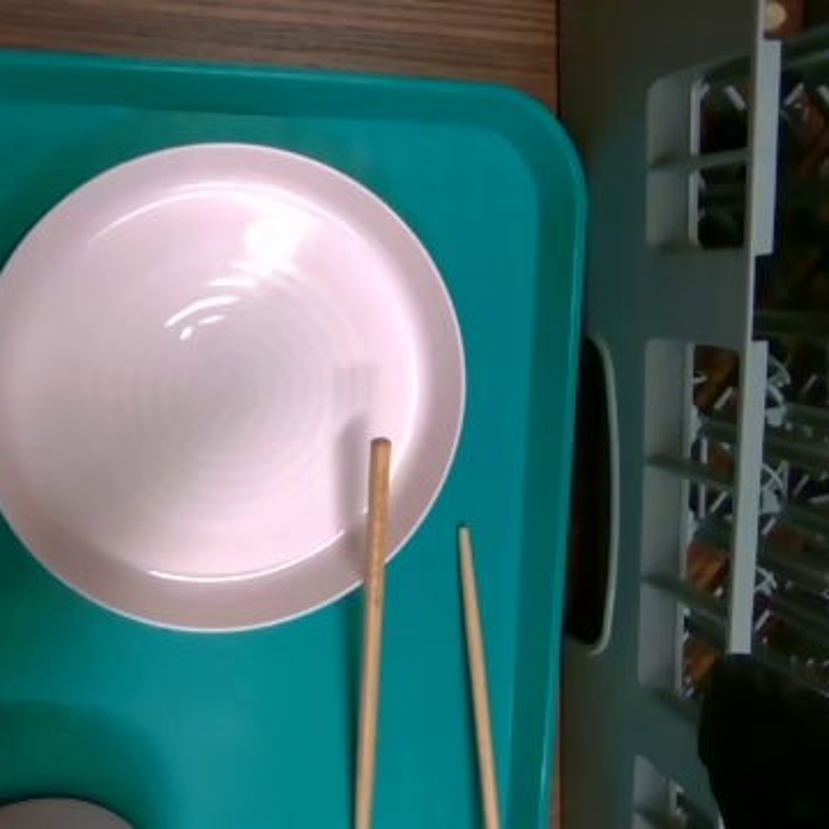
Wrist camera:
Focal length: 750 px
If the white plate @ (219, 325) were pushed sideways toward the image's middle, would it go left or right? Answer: right
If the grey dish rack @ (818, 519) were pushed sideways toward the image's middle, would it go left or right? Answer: left
